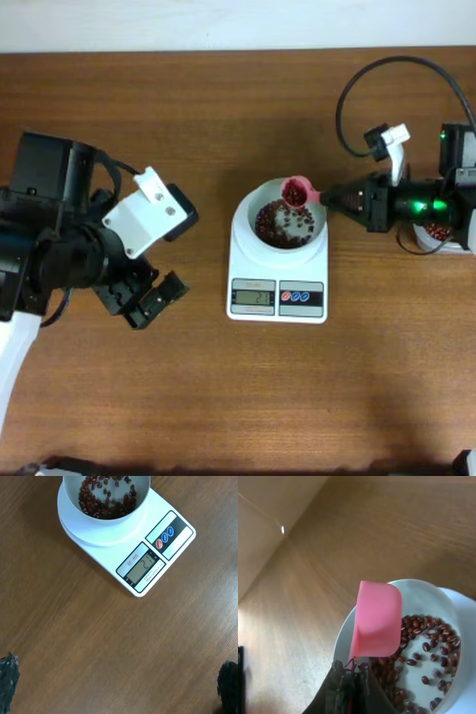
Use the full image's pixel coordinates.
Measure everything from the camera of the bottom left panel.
**Which way should you move, and how far in each direction, so you point directly at the beans at pixel column 107, row 493? Use m.**
left: 0.02; up: 0.07

**The scale at pixel column 156, row 555 - right of the hand or not?**
Yes.

**What's the approach distance from the fingertips to the scale at pixel column 156, row 555? Use m. Just the number.**
0.28

